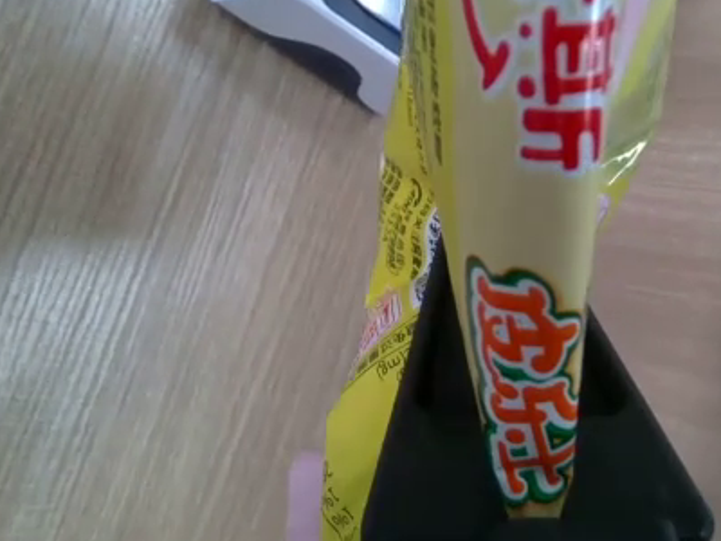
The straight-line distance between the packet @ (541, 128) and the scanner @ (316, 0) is twenty-one centimetres.
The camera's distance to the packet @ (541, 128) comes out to five centimetres.
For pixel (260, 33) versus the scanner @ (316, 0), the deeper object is pixel (260, 33).
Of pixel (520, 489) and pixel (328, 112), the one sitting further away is pixel (328, 112).
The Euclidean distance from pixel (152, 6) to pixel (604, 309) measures thirty-six centimetres.
